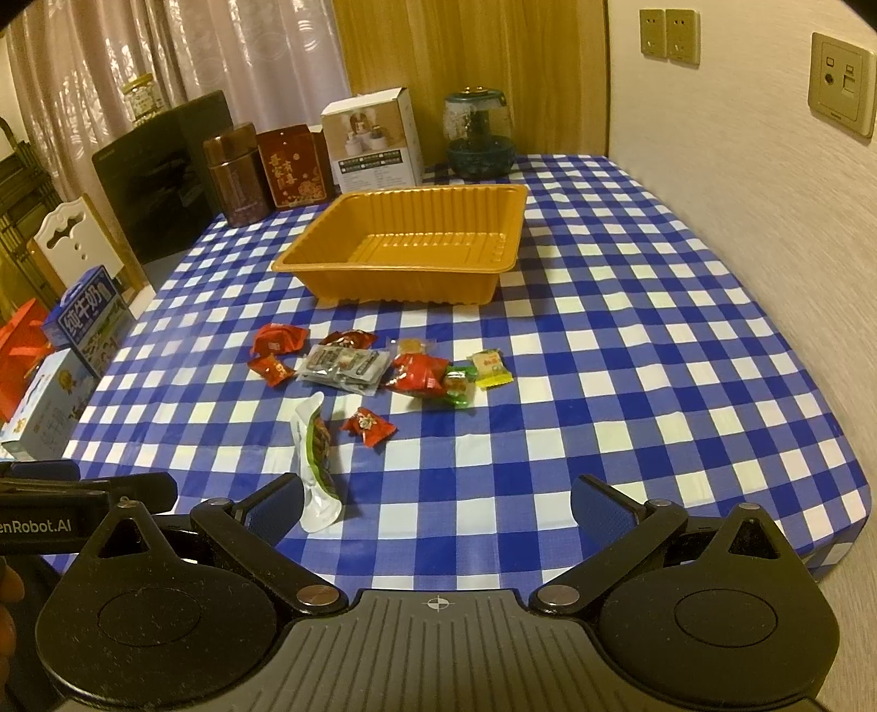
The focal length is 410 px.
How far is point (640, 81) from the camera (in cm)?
50.7
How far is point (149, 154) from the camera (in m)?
0.72
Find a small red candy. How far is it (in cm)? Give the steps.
Pixel: (368, 426)
Endpoints: (351, 416), (387, 440)
Size in the image = √((387 − 351)² + (440 − 416)²) = 43 px
True size ≈ 3.6 cm
Distance from the camera = focal length × true size ÷ size in the image = 410 × 3.6 ÷ 43 = 34.3 cm
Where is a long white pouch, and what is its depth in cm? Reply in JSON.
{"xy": [314, 466], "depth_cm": 28.7}
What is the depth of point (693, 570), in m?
0.06
